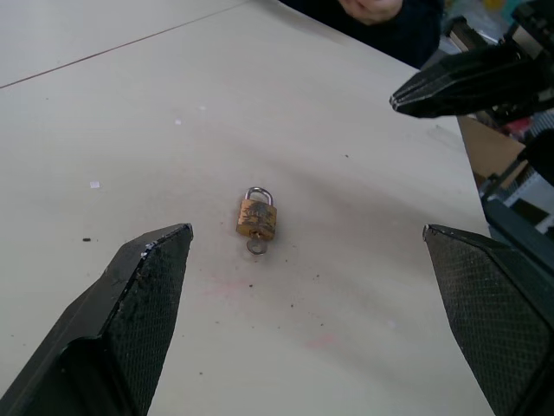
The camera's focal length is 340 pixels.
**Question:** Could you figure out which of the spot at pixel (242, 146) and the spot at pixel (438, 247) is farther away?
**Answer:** spot at pixel (242, 146)

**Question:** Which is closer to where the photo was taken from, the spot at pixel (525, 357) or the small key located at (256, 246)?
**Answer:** spot at pixel (525, 357)

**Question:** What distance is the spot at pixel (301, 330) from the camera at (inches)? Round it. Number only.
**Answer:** 7

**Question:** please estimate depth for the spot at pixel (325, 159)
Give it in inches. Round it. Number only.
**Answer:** 12

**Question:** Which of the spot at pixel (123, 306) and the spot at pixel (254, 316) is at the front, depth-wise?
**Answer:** spot at pixel (123, 306)

